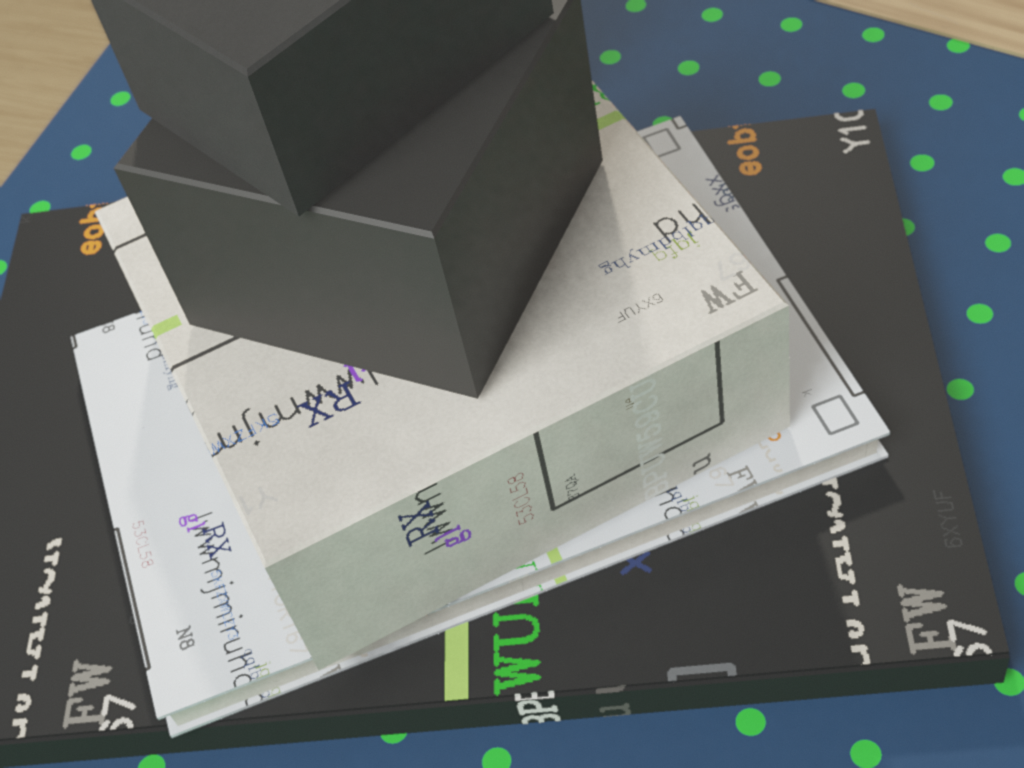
Q: Would you say the box located at (395, 228) sits under 600 millimetres away from the camera? Yes or no?
A: Yes.
Q: For this image, is the camera closer to point (285, 38) or not, when compared with point (859, 63)? Yes or no?
A: Yes.
Q: Please report the distance between the lens and point (812, 135). (in mm)
A: 422
Q: Please report the distance between the lens and point (773, 499). (in mm)
A: 351
